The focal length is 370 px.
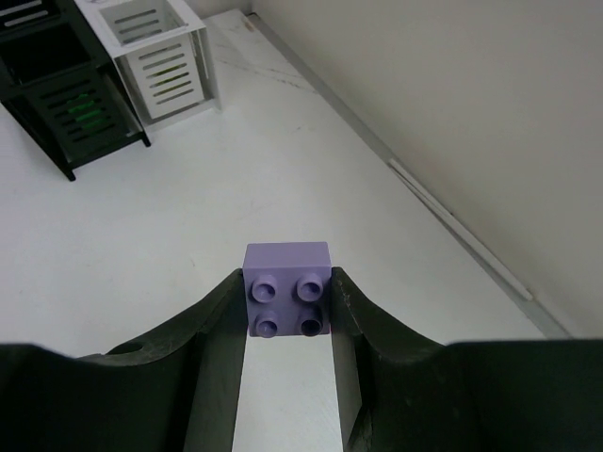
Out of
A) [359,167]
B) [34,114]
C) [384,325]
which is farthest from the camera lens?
[359,167]

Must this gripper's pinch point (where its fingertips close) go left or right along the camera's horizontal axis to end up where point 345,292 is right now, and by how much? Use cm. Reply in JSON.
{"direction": "right", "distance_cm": 1.8}

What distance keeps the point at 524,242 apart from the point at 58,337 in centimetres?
49.7

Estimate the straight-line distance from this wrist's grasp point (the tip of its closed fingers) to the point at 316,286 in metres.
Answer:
0.018

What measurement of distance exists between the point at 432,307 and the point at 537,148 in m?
0.185

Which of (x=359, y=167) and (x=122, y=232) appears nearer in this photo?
(x=122, y=232)

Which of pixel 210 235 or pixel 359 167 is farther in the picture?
pixel 359 167

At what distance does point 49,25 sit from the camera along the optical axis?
1.303 feet

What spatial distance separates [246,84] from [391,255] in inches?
13.07

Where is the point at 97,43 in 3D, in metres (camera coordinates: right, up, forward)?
(-0.217, 0.195, 0.387)

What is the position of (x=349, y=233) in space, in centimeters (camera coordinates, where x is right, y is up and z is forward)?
(5.4, -0.5, 43.8)

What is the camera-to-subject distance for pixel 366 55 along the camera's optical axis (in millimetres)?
473

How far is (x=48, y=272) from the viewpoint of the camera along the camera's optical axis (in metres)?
0.400

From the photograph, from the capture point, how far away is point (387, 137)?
519mm

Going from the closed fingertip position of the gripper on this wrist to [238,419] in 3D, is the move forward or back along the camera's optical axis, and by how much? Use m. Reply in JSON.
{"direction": "forward", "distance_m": 0.191}

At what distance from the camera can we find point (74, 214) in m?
0.436

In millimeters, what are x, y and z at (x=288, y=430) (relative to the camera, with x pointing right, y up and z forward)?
(-13, -184, 337)

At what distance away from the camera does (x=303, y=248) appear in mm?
144

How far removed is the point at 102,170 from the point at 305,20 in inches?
14.09

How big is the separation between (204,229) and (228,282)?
31.8cm

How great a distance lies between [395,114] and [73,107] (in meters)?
0.379

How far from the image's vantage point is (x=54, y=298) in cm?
38.7

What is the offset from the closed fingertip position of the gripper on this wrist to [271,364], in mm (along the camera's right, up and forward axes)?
(-26, -114, 215)

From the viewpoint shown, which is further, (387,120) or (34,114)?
(387,120)

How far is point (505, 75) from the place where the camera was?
0.328 m

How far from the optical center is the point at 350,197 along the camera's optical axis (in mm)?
462

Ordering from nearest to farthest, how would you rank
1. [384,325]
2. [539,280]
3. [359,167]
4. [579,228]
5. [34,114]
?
[384,325] < [579,228] < [34,114] < [539,280] < [359,167]
